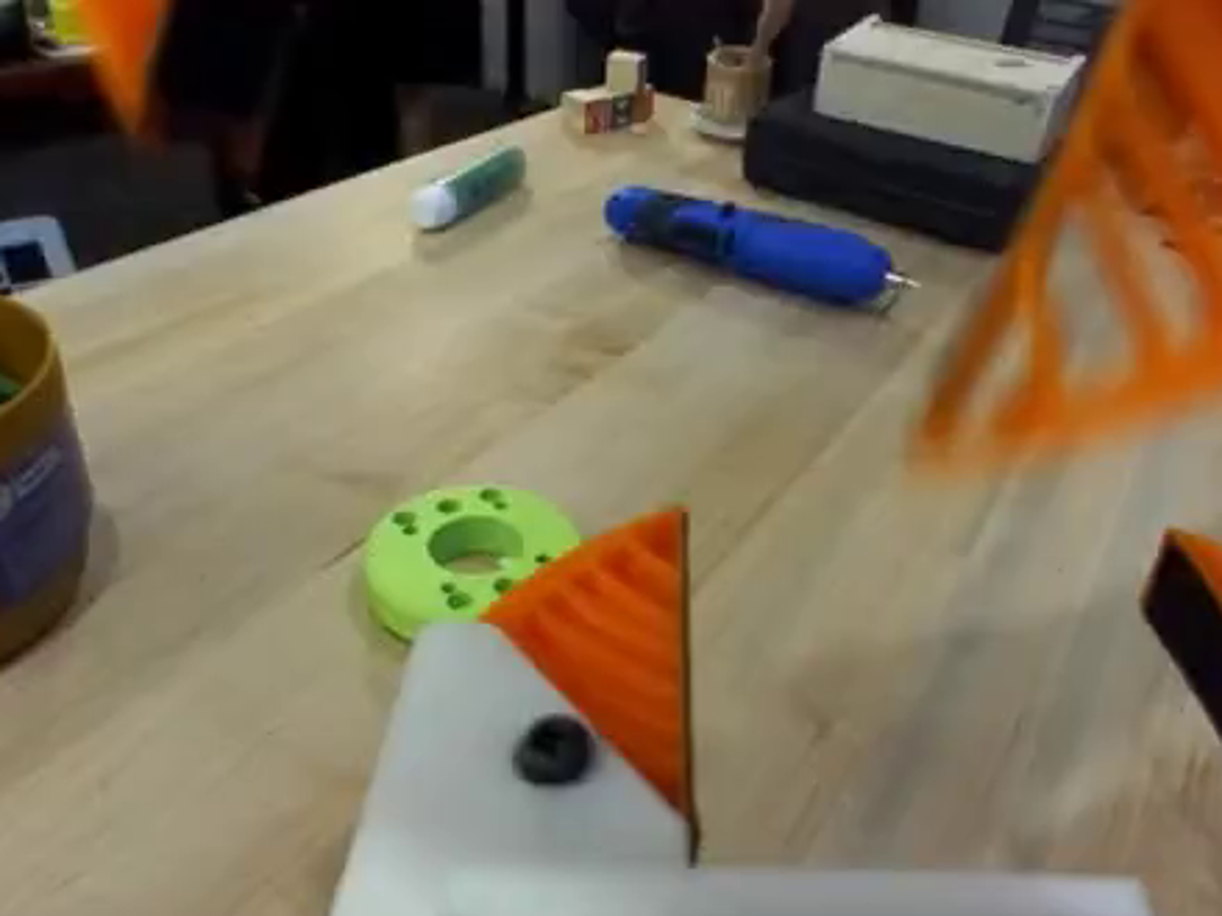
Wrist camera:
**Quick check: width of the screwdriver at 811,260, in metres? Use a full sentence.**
Side to side, the width of the screwdriver at 811,260 is about 0.043 metres.

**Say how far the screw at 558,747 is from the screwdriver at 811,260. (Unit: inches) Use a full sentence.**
The estimated distance from the screwdriver at 811,260 to the screw at 558,747 is 22.6 inches.

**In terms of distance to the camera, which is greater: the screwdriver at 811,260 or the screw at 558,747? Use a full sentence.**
Of the screwdriver at 811,260 and the screw at 558,747, the one farther from the camera is the screwdriver.

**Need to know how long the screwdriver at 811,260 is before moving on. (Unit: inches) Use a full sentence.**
The longest measurement of the screwdriver at 811,260 is around 8.8 inches.

